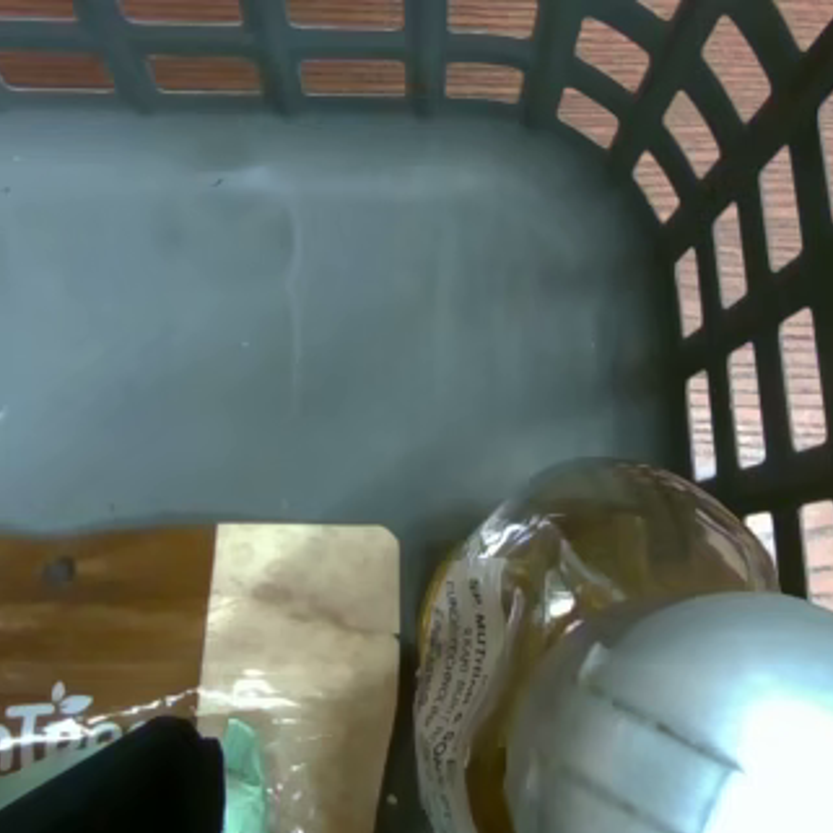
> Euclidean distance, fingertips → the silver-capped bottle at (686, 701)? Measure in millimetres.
42mm.
